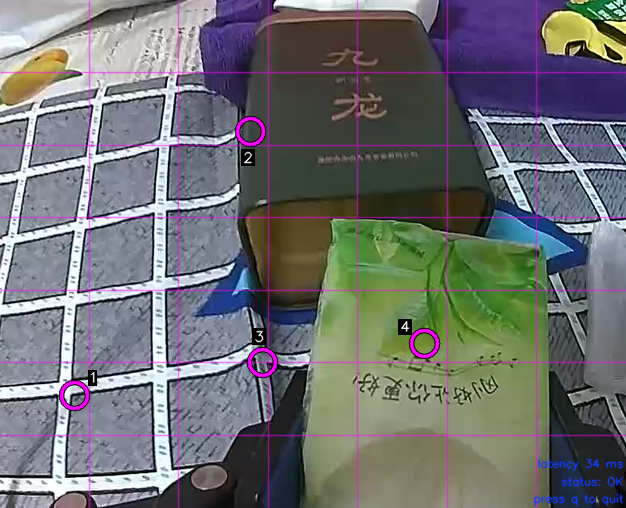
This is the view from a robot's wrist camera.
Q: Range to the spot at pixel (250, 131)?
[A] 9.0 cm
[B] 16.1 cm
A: B
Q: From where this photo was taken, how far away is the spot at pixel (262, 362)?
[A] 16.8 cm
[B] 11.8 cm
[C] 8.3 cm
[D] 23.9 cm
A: A
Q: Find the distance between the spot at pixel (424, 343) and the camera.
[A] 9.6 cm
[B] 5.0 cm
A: A
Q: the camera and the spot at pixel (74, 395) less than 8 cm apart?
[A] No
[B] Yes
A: A
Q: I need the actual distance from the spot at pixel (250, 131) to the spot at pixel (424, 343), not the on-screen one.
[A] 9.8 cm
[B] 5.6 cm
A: A
